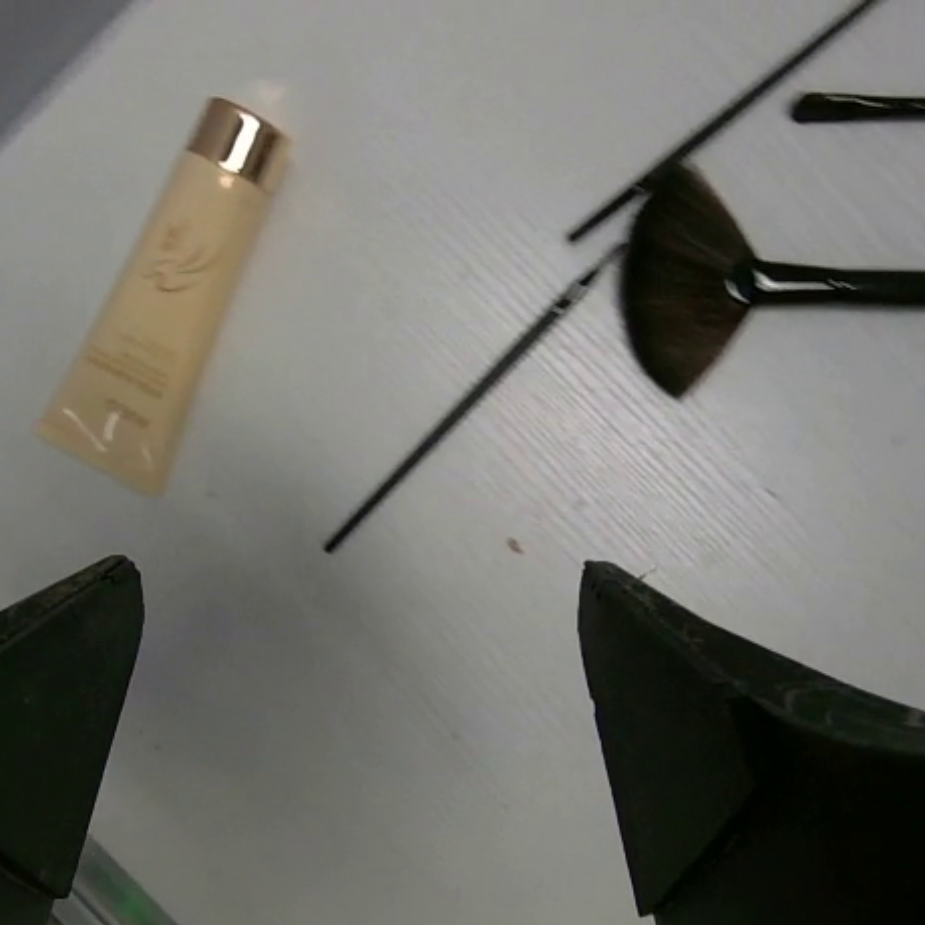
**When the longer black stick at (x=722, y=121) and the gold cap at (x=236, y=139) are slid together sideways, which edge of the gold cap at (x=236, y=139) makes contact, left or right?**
right

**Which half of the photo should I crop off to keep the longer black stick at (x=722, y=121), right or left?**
left

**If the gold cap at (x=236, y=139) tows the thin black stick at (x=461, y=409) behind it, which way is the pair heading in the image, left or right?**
left

